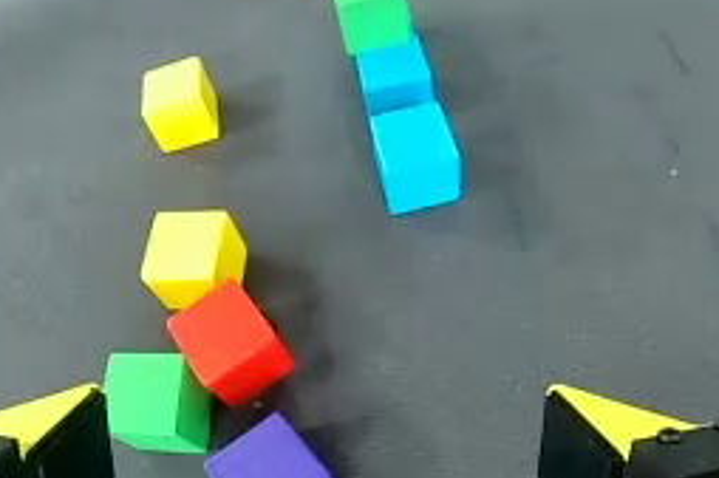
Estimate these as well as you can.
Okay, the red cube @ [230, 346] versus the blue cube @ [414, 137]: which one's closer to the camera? red cube
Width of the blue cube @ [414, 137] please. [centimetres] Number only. 3.0
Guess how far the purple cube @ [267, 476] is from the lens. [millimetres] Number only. 163
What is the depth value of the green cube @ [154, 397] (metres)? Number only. 0.184
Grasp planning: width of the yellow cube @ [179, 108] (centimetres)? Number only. 3.5
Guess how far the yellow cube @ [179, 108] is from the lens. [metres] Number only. 0.272
